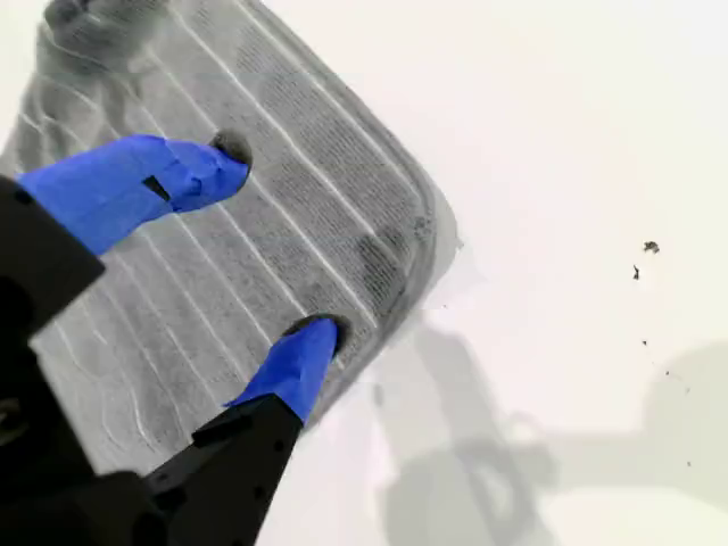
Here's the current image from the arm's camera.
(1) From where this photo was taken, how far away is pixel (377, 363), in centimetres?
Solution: about 19.8 centimetres
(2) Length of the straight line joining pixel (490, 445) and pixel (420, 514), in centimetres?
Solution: about 4.2 centimetres
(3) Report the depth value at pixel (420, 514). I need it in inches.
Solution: about 7.5 inches
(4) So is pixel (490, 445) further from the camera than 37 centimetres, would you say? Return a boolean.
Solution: false
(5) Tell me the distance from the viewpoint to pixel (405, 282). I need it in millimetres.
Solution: about 184 millimetres
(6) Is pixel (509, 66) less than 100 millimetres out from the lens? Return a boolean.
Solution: false
